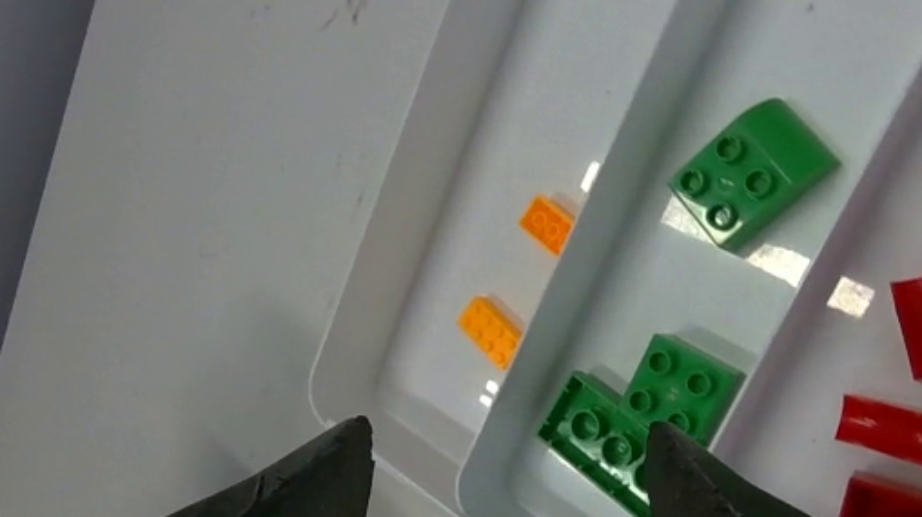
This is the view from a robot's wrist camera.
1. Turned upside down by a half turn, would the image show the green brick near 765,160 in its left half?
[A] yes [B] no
[A] yes
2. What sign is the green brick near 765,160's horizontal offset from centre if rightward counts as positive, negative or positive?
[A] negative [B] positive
[B] positive
